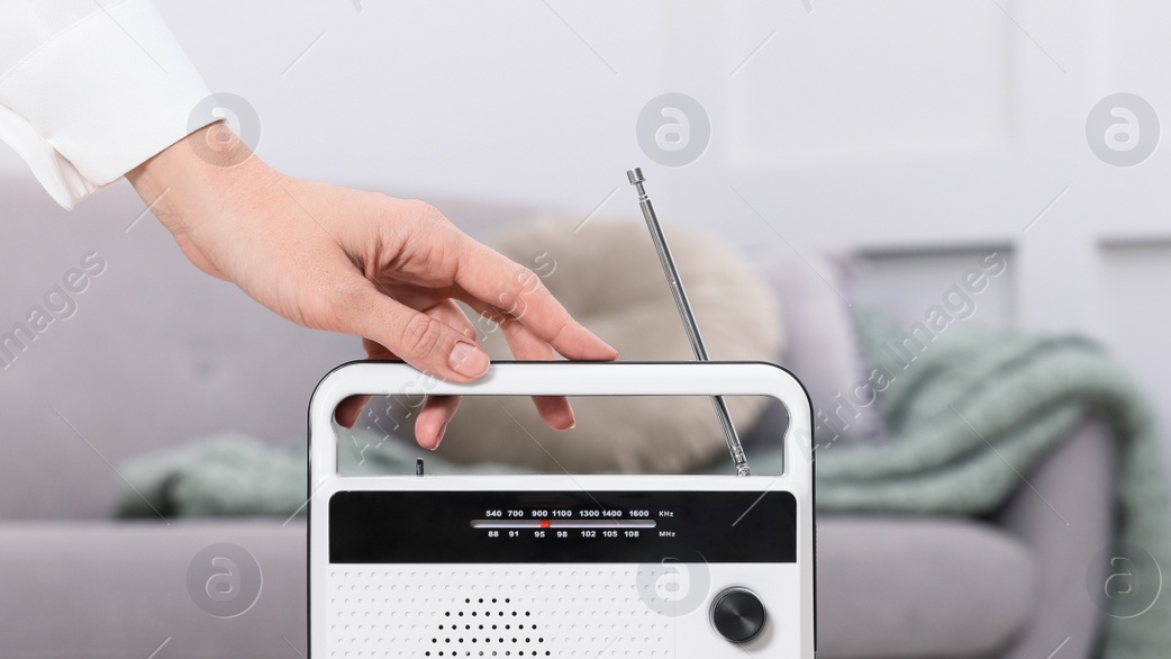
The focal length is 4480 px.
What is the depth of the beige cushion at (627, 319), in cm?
360.3
